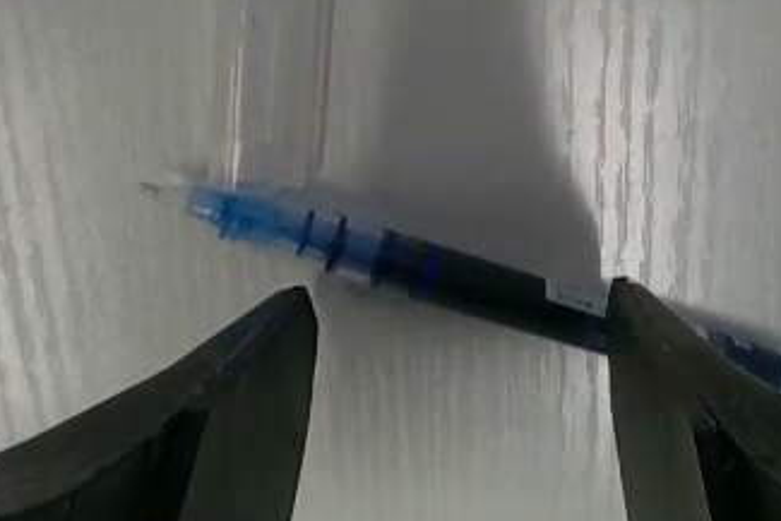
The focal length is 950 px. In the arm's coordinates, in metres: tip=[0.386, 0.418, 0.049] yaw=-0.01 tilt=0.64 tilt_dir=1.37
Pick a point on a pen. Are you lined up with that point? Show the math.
Pen: at (445, 277)
Spot straight below the gripper: (454, 282)
Error right in the image ≈ -0.002 m
Error up in the image ≈ 0.000 m
Image right, in the arm's axes = (cos(yaw), sin(yaw)) = (cos(-0.01), sin(-0.01)) = (1.000, -0.010)
Image up, in the arm's axes = (-sin(yaw), cos(yaw)) = (0.010, 1.000)
Move = error right × image right + error up × image up = -0.002 × (1.000, -0.010) + 0.000 × (0.010, 1.000) = (-0.002, 0.000) m
New position = tip + move = (0.386, 0.418) + (-0.002, 0.000) = (0.384, 0.418) m
Length of the move = √((-0.002)² + 0.000²) = 0.002 m
Lined up (within 0.02 m)? 0.002 < 0.02, so yes
